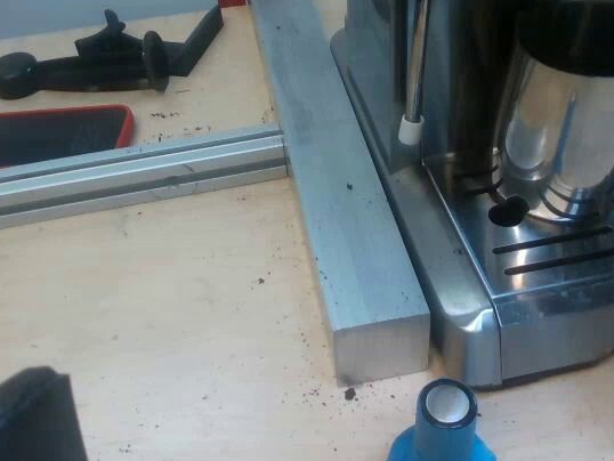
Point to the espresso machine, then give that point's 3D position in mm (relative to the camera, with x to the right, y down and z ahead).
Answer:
[467,321], at (78, 44, 335)

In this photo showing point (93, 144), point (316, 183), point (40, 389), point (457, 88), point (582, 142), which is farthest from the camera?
point (93, 144)

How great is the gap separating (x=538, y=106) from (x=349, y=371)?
0.539 ft

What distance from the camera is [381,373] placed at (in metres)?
0.37

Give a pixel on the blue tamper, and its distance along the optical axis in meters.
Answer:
(446, 452), 0.292 meters

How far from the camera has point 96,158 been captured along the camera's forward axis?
1.626ft

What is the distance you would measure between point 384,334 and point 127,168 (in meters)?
0.23

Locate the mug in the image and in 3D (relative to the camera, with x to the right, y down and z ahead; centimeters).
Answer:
[578, 116], at (12.8, -5.4, 32.7)

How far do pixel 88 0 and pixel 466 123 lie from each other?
496 millimetres

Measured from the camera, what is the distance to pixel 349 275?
14.44 inches

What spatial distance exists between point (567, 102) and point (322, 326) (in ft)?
0.59

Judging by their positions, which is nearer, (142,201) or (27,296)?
(27,296)

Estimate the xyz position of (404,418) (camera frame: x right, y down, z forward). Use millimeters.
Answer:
(51, 98, 356)

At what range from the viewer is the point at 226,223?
0.48 m

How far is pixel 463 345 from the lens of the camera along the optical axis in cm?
33.9

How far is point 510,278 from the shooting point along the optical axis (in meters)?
0.34

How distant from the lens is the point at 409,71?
0.37 metres

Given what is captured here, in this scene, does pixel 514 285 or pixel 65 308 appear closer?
pixel 514 285

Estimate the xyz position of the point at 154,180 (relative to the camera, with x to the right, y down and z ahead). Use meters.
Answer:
(-0.107, -0.035, 0.492)

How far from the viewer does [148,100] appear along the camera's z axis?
23.43 inches
